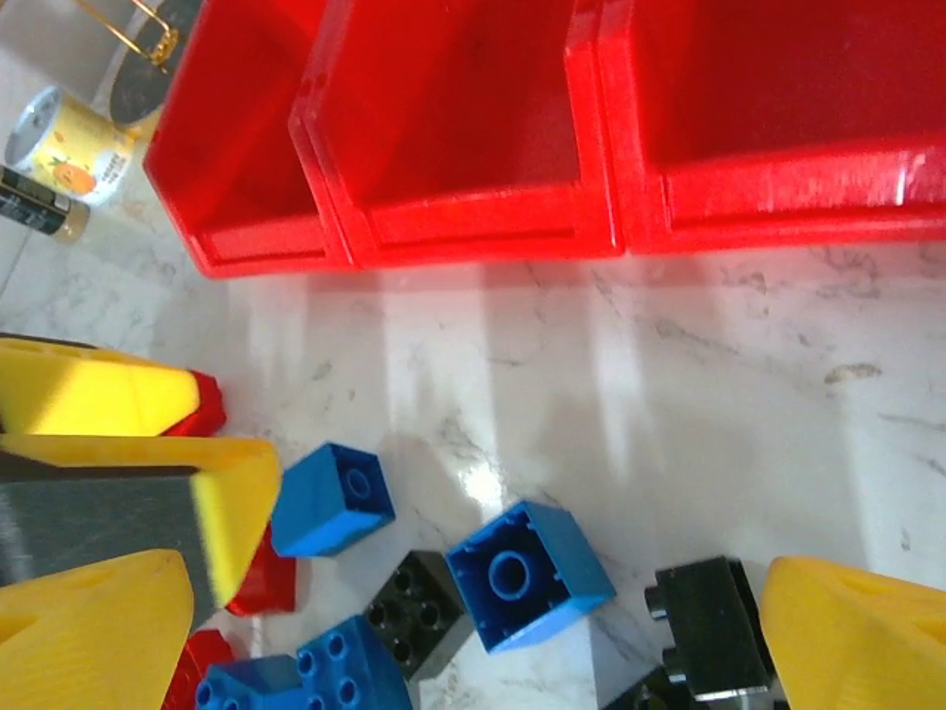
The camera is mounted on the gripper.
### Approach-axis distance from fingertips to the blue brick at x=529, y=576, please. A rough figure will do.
6 centimetres.

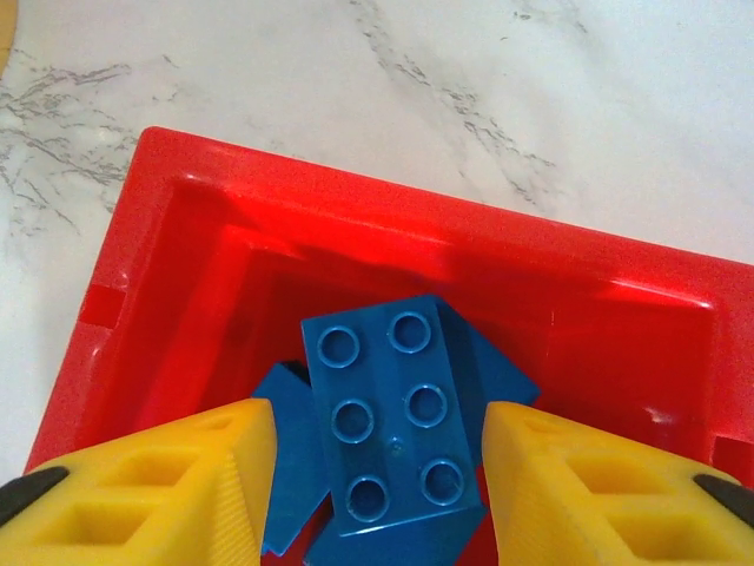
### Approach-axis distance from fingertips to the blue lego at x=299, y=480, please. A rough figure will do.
1 centimetre.

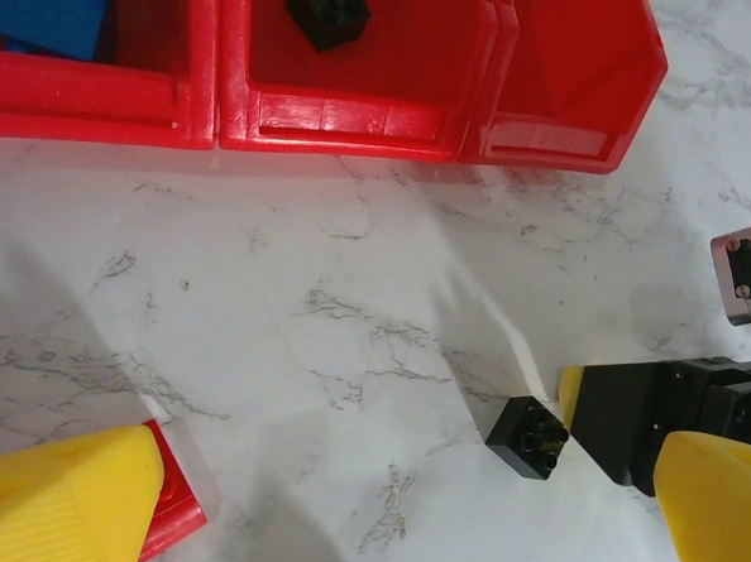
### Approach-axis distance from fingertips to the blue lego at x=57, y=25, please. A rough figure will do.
14 centimetres.

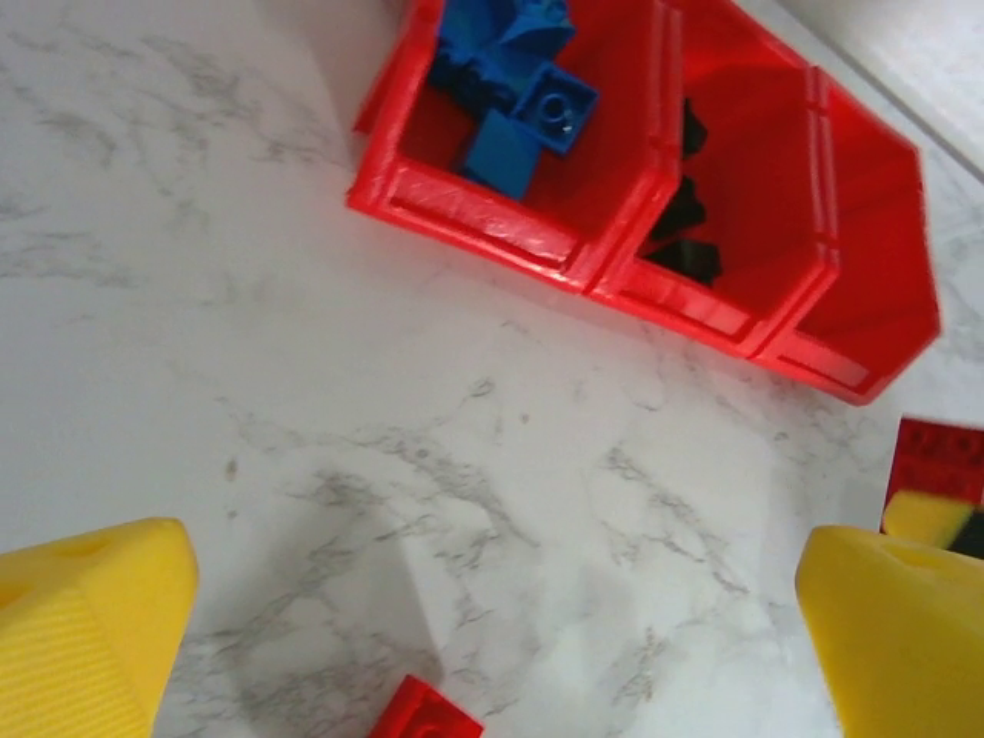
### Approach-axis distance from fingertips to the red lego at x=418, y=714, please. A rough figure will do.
6 centimetres.

